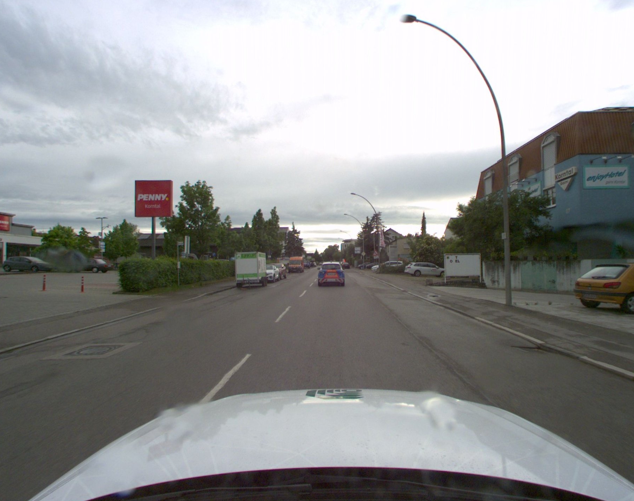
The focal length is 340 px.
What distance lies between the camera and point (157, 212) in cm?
1926

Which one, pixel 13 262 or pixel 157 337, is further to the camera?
pixel 13 262

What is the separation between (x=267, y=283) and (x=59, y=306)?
13.0 metres

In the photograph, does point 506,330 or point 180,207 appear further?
point 180,207

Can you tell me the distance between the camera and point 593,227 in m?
21.1

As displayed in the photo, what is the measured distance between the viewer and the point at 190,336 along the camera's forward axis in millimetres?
7411

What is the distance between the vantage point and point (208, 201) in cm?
2523

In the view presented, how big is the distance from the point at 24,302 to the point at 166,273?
7.23 meters

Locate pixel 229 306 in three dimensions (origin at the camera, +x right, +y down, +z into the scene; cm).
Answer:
(-318, 204, 1249)

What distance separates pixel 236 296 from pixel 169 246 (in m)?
51.3

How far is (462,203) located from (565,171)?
27.4 feet

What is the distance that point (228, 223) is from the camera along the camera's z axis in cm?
3352

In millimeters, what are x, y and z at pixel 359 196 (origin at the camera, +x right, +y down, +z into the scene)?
(5331, -6690, 42893)

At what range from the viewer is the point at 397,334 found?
7.11 m

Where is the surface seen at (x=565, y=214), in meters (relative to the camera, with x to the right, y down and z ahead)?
(17.01, -2.42, 22.78)

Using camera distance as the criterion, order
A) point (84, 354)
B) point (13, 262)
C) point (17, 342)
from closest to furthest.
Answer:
point (84, 354) < point (17, 342) < point (13, 262)

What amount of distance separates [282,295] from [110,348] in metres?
9.83

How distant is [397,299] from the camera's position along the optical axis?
13875 mm

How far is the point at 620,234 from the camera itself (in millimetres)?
21453

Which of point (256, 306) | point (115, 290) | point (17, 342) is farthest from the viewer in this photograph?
point (115, 290)

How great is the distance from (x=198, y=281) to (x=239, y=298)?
10.0m

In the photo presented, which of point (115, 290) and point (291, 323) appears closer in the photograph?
point (291, 323)

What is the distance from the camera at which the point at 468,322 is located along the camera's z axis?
8.60 m
